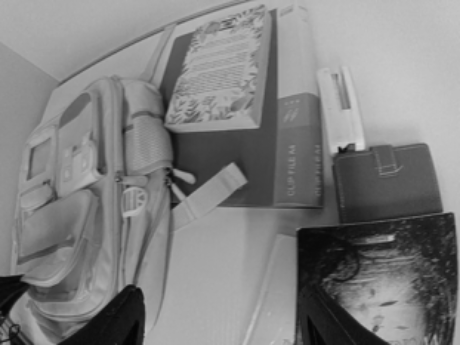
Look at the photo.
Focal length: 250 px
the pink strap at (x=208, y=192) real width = 0.030 meters
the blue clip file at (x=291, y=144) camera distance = 0.252 meters
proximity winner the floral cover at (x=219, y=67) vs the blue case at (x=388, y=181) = the blue case
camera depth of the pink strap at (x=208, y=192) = 0.277 meters
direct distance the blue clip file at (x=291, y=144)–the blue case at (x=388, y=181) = 0.106 meters
